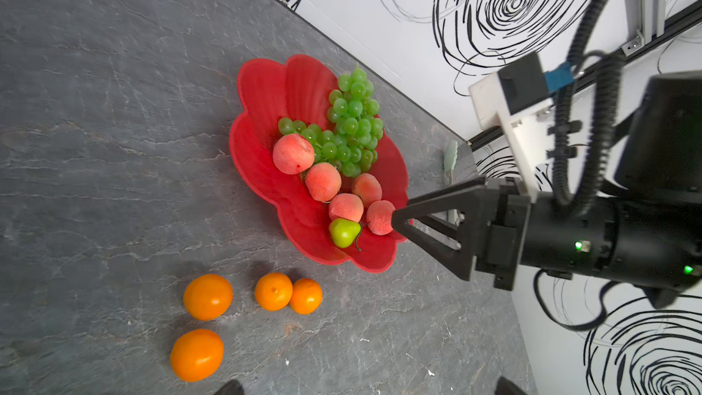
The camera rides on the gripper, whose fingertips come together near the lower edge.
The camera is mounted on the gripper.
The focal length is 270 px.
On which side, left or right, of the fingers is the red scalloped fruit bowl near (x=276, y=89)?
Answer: left
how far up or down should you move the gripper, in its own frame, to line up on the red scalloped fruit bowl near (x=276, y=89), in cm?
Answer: 9.0 cm up
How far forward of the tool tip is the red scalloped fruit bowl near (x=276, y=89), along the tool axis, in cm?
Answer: approximately 27.6 cm
